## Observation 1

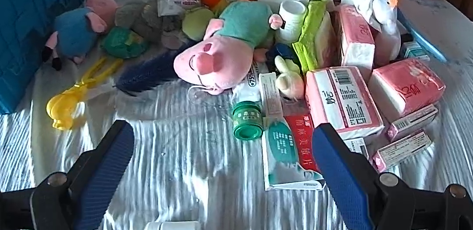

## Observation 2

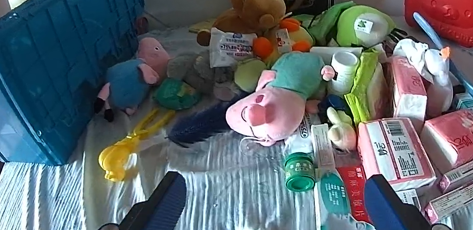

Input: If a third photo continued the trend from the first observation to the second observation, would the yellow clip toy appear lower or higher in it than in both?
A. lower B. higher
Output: A
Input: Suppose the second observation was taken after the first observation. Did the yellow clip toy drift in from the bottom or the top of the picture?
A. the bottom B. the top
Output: B
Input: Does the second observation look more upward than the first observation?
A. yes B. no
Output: A
